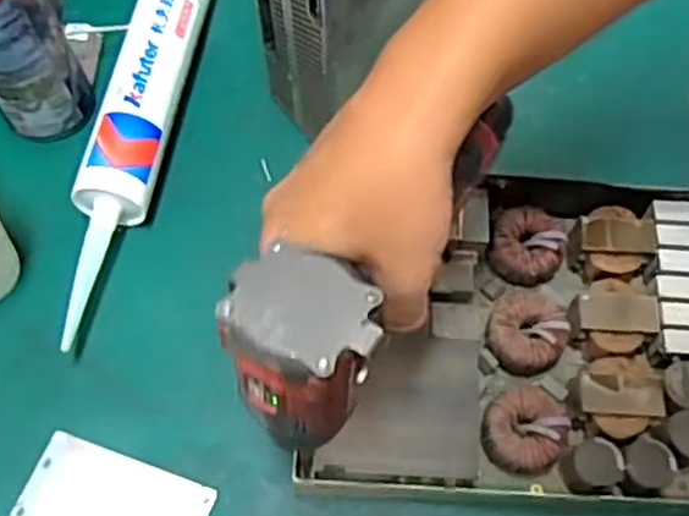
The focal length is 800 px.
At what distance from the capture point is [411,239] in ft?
1.092

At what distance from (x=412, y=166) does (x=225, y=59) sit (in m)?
0.346

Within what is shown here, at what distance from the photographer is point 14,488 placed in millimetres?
479

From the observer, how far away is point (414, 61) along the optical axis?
31.6cm

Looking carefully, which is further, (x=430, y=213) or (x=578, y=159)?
(x=578, y=159)

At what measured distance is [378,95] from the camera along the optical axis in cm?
32.7

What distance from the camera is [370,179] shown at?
1.064 feet

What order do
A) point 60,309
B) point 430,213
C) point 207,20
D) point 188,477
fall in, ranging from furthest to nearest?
1. point 207,20
2. point 60,309
3. point 188,477
4. point 430,213

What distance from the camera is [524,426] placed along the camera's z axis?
18.71 inches

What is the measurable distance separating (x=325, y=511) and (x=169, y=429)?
10.9 centimetres

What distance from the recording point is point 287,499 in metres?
0.481

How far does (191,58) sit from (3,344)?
0.782 ft

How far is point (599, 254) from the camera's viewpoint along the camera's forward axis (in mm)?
522

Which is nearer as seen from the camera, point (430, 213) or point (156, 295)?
point (430, 213)

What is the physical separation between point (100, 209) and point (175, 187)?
2.52 inches

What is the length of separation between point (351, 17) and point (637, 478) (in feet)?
1.013

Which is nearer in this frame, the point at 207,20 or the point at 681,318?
the point at 681,318

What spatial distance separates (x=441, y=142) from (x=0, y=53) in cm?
30.8

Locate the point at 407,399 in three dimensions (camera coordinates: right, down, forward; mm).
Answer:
(37, 84, 467)

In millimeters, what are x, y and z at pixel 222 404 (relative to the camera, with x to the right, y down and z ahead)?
(-77, 93, 504)

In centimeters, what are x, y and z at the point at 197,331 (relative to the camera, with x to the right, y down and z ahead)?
(-9.6, 4.9, 52.6)

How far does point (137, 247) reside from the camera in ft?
1.810

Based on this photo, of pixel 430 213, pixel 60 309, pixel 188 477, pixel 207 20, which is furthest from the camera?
pixel 207 20
